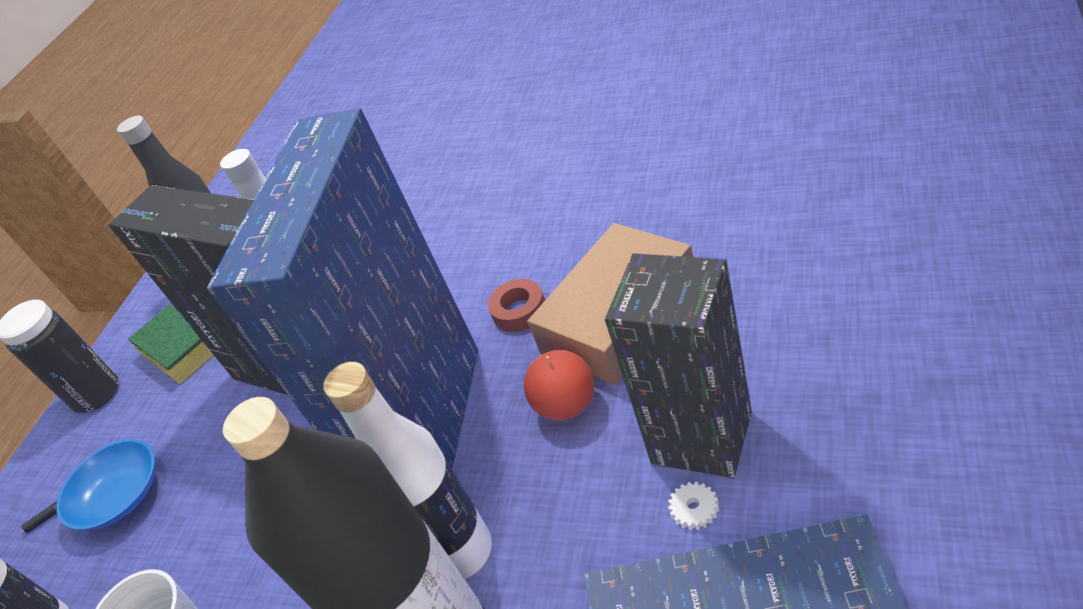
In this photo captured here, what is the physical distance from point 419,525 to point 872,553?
32.7cm

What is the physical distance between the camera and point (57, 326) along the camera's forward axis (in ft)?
3.062

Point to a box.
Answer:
(682, 361)

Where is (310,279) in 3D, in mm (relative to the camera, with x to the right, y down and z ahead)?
(-157, -17, 595)

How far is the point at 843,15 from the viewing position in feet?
3.761

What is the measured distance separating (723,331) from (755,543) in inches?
6.44

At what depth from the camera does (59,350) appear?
3.070ft

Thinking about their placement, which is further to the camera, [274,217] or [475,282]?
[475,282]

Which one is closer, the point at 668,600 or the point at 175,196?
the point at 668,600

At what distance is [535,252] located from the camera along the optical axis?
982 mm

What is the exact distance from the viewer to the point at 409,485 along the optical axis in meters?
0.624

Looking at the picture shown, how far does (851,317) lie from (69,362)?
813mm

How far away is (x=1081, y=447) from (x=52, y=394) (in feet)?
8.229

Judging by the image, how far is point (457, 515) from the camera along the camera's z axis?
675 millimetres

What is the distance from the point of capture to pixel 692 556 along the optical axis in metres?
0.663

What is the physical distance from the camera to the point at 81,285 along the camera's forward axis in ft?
8.400

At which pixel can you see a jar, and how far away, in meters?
(57,356), 0.936 meters

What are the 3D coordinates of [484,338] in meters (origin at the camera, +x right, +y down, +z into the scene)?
(-0.059, 0.036, 0.908)

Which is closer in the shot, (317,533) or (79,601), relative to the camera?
(317,533)
